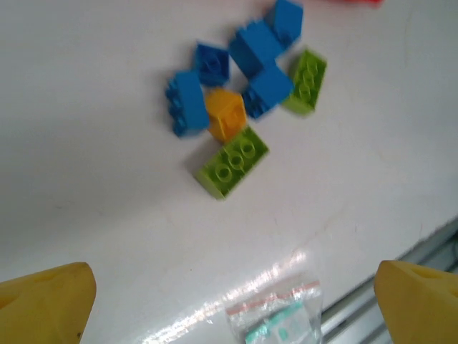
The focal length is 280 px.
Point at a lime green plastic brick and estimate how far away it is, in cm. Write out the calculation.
Location: (236, 159)
Endpoints: (206, 189), (258, 137)
Span in pixels = sqrt((258 - 206)^2 + (189 - 137)^2) = 74 px
True span: about 6.5 cm
Distance = focal length * true span / span in pixels = 280 * 6.5 / 74 = 24.6 cm
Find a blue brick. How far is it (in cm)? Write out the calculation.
Location: (183, 92)
Endpoints: (179, 72), (193, 134)
Span in pixels = sqrt((193 - 179)^2 + (134 - 72)^2) = 64 px
True span: about 5.0 cm
Distance = focal length * true span / span in pixels = 280 * 5.0 / 64 = 21.9 cm
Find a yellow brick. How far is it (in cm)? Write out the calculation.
Location: (225, 107)
Endpoints: (223, 89), (229, 139)
Span in pixels = sqrt((229 - 223)^2 + (139 - 89)^2) = 50 px
True span: about 4.4 cm
Distance = focal length * true span / span in pixels = 280 * 4.4 / 50 = 24.6 cm
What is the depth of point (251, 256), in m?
0.26
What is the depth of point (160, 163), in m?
0.24
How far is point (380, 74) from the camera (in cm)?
36.0
